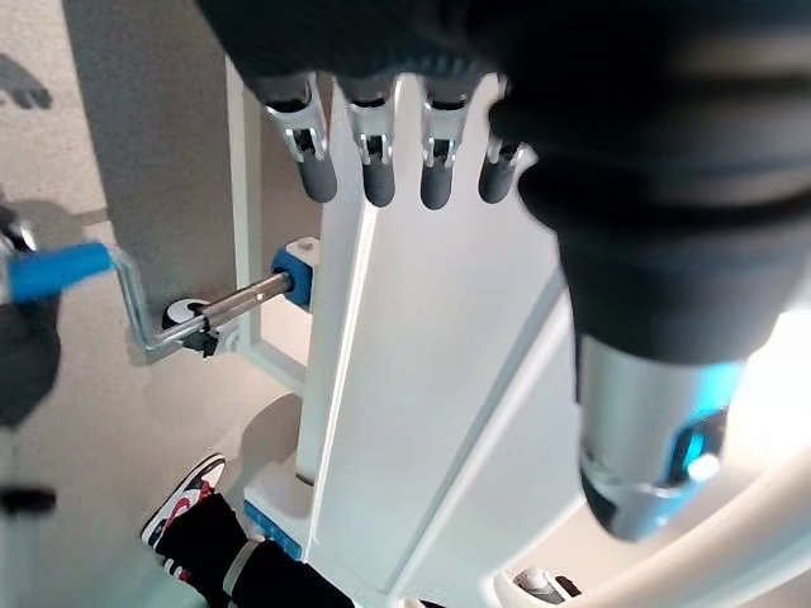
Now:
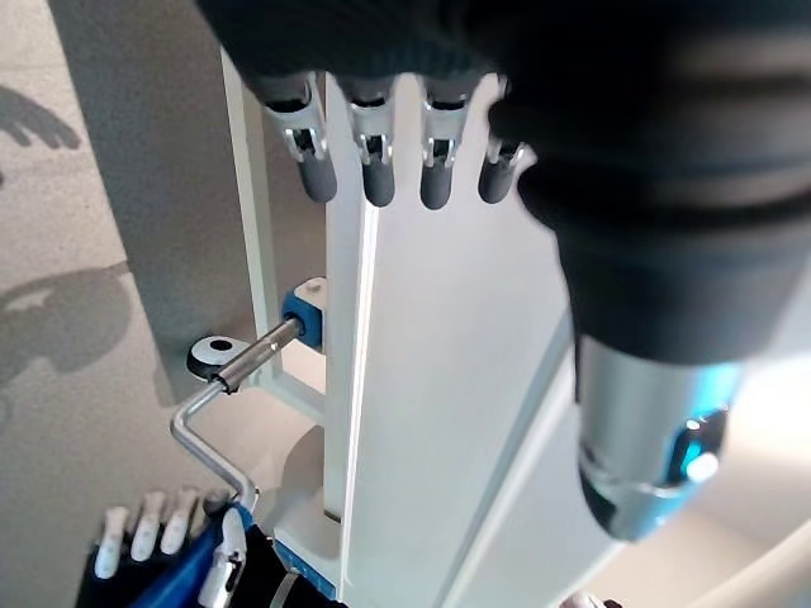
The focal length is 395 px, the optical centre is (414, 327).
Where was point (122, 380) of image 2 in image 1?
[93, 334]
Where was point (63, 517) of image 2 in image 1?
[23, 470]
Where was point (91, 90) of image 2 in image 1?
[84, 27]
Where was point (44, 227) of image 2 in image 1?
[23, 165]
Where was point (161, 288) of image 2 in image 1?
[140, 242]
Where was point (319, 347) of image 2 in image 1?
[307, 306]
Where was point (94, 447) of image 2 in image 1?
[59, 401]
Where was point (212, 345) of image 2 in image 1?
[189, 306]
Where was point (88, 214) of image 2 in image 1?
[69, 156]
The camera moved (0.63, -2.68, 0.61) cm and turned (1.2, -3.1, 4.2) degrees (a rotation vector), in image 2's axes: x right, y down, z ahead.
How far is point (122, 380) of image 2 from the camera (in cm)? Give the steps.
In image 1: (93, 334)
Lens distortion: small
Without the rotation = (93, 334) rotated by (-1.2, 3.1, -4.2) degrees = (128, 364)
Shift in y = 364 - 380 = -16 px
Pixels from centre = 364 - 327 = 37 px
Depth = (focal length × move down - pixels from centre × move ahead) / shift = (395 × (-2.68) - 37 × 0.61) / (-16) = (-1058.6 - 22.57) / (-16) = -1081.17 / (-16) = 67.6 cm
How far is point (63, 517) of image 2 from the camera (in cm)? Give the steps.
In image 1: (23, 470)
Lens distortion: small
Without the rotation = (23, 470) rotated by (-1.2, 3.1, -4.2) degrees = (71, 499)
Shift in y = 499 - 517 = -18 px
Pixels from centre = 499 - 327 = 172 px
Depth = (focal length × move down - pixels from centre × move ahead) / shift = (395 × (-2.68) - 172 × 0.61) / (-18) = (-1058.6 - 104.92) / (-18) = -1163.52 / (-18) = 64.6 cm
